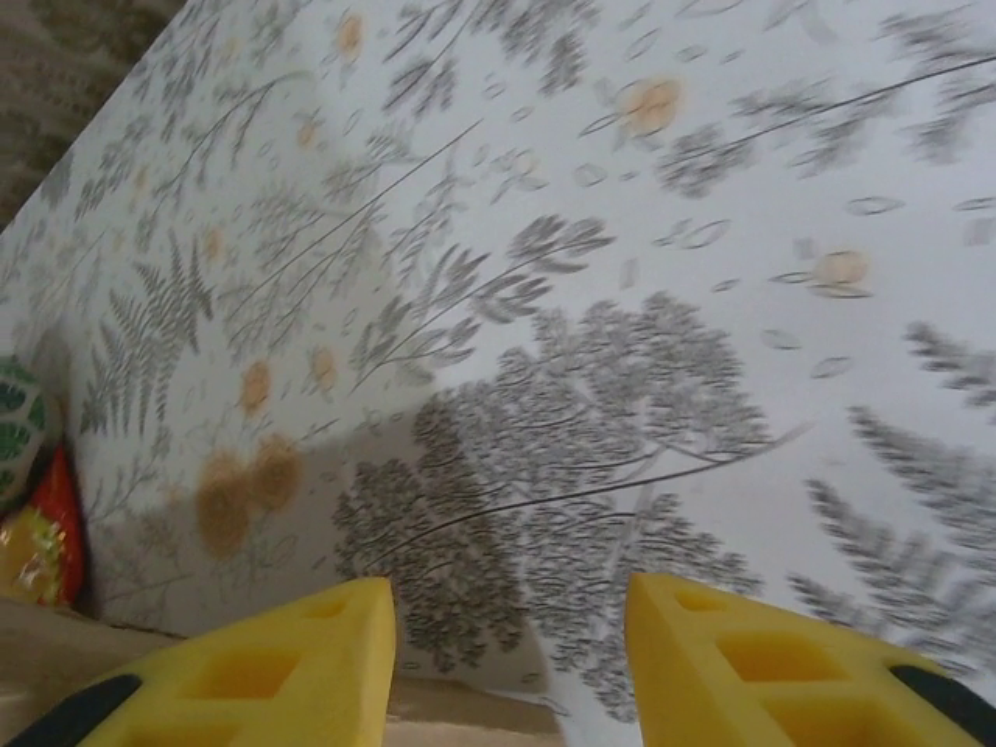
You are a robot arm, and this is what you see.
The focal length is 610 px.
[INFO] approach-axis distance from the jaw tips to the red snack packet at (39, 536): 0.205 meters.
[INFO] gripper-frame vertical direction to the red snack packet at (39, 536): Down.
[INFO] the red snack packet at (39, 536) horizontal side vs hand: Left.
